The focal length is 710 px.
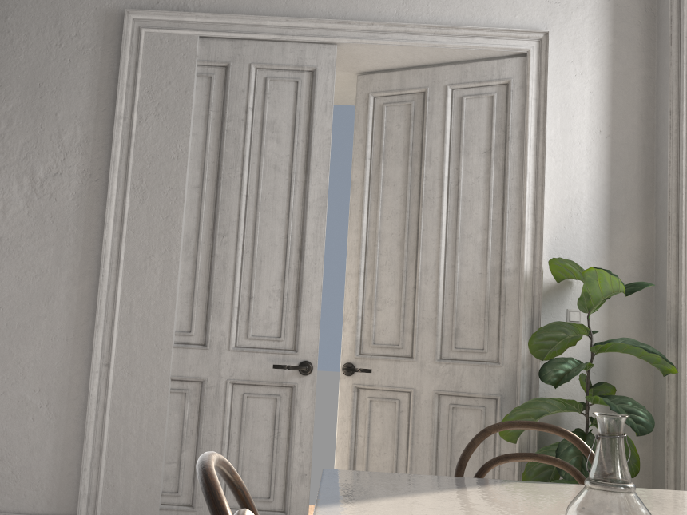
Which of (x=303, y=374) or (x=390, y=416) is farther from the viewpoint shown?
(x=390, y=416)

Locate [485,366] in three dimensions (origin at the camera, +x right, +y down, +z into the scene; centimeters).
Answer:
(77, 60, 386)

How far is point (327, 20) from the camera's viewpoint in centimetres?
400

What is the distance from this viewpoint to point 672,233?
11.8 ft

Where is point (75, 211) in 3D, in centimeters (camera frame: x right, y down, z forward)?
(-148, -25, 391)

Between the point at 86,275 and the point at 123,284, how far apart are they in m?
0.21

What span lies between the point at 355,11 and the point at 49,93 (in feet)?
5.86

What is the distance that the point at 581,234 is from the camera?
153 inches

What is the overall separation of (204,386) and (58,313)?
2.91 feet

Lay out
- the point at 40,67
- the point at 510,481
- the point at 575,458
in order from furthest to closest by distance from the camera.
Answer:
the point at 40,67
the point at 575,458
the point at 510,481

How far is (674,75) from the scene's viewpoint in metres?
3.71

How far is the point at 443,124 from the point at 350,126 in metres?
39.6

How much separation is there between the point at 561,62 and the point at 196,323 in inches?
98.3

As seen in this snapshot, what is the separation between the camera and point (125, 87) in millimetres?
3988

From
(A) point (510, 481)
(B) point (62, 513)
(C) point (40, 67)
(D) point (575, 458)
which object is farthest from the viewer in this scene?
(C) point (40, 67)

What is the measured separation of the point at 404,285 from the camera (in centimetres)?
413

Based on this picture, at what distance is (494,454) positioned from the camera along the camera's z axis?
149 inches

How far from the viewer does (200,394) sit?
3.80 metres

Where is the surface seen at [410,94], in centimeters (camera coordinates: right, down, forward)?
(40, -98, 430)

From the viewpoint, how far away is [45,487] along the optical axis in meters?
3.70

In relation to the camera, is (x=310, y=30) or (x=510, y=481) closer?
(x=510, y=481)

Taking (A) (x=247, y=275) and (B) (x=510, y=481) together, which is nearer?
(B) (x=510, y=481)

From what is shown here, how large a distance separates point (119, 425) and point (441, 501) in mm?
2715
